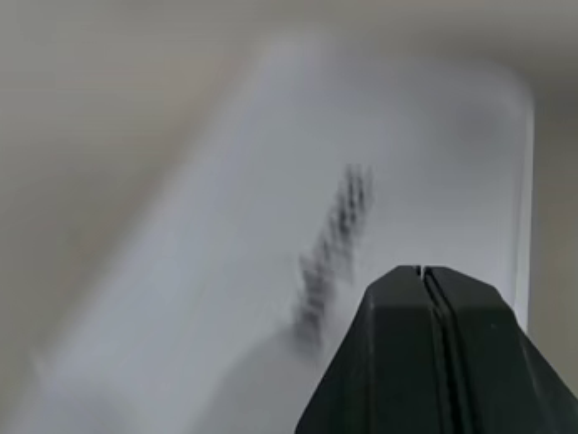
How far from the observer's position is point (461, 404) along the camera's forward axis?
0.201 ft

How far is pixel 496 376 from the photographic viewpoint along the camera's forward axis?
6.3 centimetres

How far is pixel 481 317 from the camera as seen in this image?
71 mm

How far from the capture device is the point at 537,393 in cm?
6.3

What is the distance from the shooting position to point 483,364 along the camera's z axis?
0.212ft

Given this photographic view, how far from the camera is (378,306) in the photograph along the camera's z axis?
75 mm

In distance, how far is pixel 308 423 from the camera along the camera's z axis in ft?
0.22

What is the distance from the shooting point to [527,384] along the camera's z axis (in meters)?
0.06
